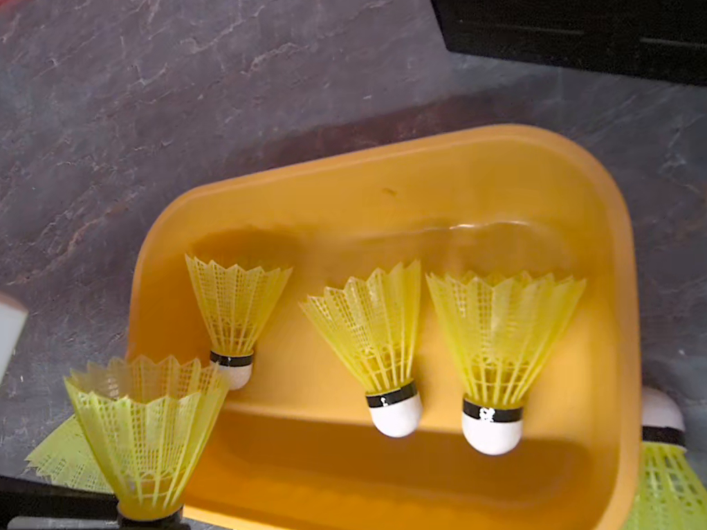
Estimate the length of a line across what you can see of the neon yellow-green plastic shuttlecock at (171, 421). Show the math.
Physical size ≈ 5.4 cm
Opposite edges: (93, 456), (224, 398)
Size in the image = √((224 − 93)² + (456 − 398)²) = 143 px
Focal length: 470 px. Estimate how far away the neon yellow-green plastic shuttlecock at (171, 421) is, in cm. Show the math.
Depth = focal length × physical size / size in the image = 470 × 5.4 / 143 = 17.7 cm
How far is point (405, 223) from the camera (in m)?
0.260
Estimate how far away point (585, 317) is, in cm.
21.1
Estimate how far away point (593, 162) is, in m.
0.167
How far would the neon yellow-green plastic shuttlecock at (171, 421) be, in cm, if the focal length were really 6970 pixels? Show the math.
Depth = focal length × physical size / size in the image = 6970 × 5.4 / 143 = 263.2 cm
